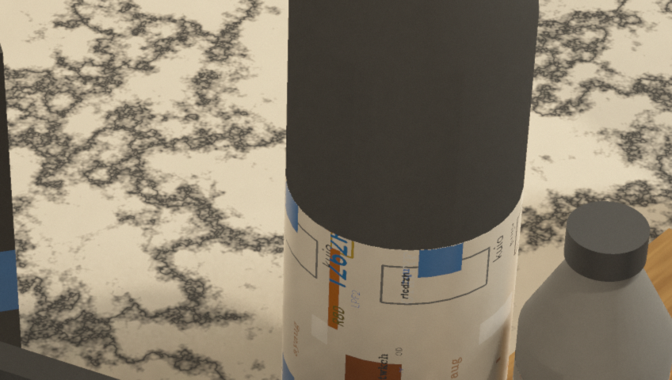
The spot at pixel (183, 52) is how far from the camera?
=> 1.320 metres, roughly.
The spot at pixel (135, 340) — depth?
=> 1.154 metres, roughly.
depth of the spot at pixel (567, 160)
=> I'd estimate 1.260 metres.
